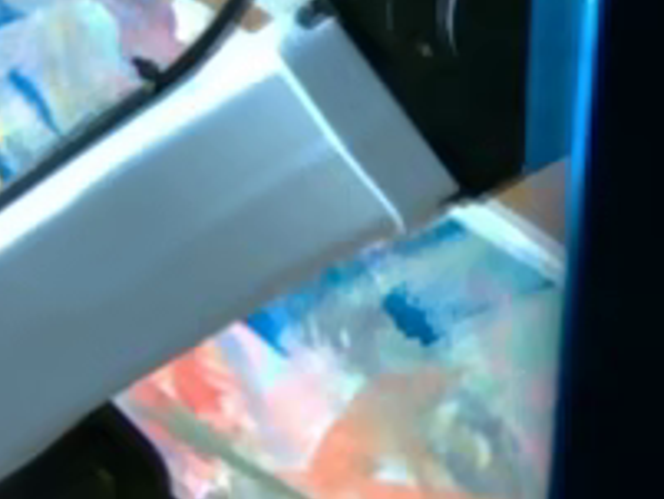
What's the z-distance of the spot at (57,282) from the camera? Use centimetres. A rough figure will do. 30 centimetres
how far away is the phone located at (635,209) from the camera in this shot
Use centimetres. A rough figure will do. 5 centimetres
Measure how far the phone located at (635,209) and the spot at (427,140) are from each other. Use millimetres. 194 millimetres
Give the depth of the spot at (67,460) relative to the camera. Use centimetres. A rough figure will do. 36 centimetres
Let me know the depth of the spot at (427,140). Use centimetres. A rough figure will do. 24 centimetres
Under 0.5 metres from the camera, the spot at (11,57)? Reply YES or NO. NO
